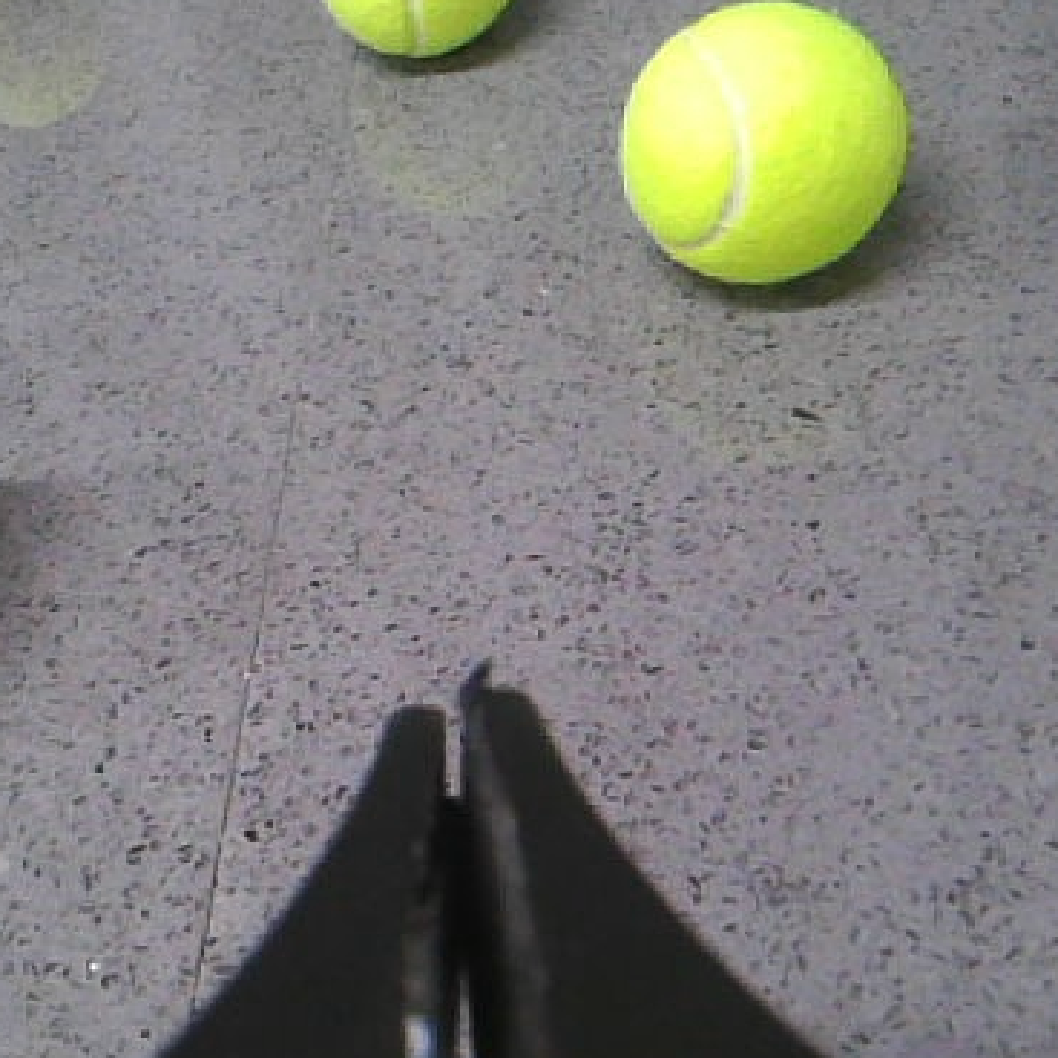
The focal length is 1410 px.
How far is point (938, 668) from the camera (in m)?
0.271
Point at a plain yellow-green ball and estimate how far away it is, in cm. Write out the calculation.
Position in the image: (769, 127)
Edges: (622, 142), (907, 142)
Span in pixels = 907 - 622 = 285 px
Real span ≈ 6.6 cm
Depth = focal length * real span / span in pixels = 1410 * 6.6 / 285 = 32.7 cm
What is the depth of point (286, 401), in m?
0.358
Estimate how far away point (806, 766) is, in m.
0.261
